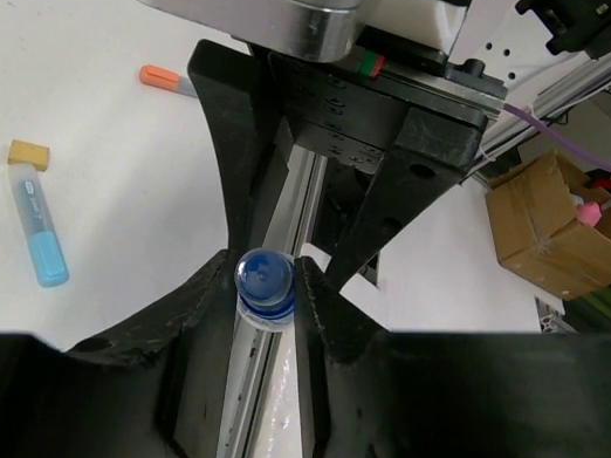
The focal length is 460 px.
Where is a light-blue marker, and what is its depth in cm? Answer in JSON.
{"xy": [48, 259], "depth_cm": 38.2}
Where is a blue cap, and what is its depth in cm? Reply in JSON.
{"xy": [263, 278], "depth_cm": 14.0}
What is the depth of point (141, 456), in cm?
6.2
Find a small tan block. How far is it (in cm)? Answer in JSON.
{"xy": [21, 151], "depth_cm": 42.1}
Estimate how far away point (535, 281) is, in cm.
86.7
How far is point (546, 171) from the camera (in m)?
0.83
